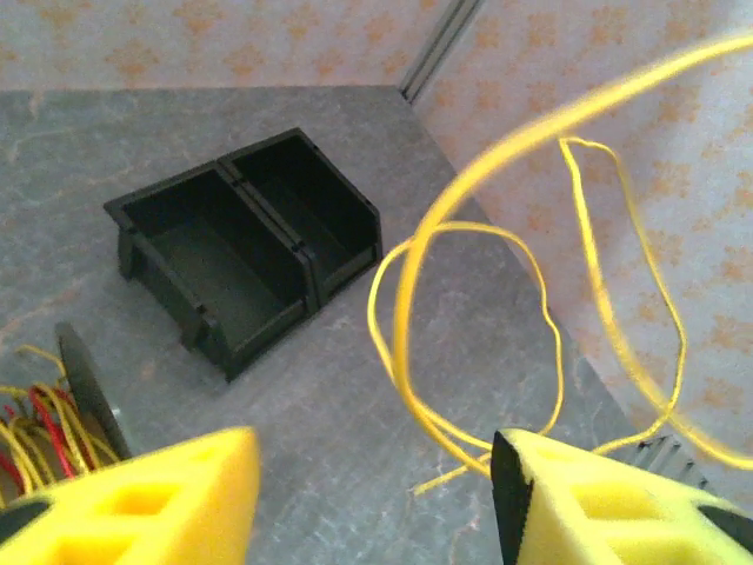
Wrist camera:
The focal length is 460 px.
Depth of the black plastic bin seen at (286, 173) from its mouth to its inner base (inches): 2.9 in
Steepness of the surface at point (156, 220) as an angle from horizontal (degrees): 89 degrees
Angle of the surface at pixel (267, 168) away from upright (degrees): 3 degrees
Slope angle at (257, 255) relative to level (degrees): 89 degrees
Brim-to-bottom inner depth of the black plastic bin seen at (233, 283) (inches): 3.0 in
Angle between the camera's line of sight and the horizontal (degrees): 48 degrees
